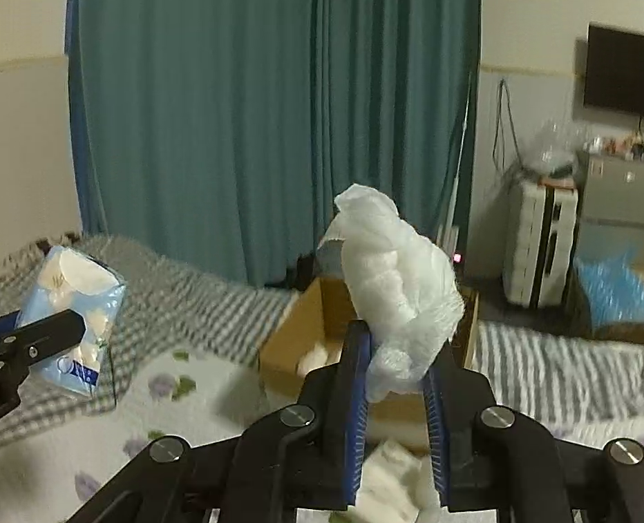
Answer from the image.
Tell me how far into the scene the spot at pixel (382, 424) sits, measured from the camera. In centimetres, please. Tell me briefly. Somewhere near 42.6 centimetres.
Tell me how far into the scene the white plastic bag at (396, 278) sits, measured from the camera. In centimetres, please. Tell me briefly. Somewhere near 11.4 centimetres.
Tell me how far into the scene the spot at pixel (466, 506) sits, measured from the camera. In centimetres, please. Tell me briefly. Somewhere near 6.5 centimetres.
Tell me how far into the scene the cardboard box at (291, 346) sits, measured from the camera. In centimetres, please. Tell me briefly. Somewhere near 53.4 centimetres.
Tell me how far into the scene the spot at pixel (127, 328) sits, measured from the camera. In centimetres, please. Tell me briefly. Somewhere near 67.6 centimetres.
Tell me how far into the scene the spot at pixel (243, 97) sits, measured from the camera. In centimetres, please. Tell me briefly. Somewhere near 171.8 centimetres.
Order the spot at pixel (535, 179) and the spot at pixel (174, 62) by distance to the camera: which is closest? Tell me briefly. It looks like the spot at pixel (174, 62) is nearer.
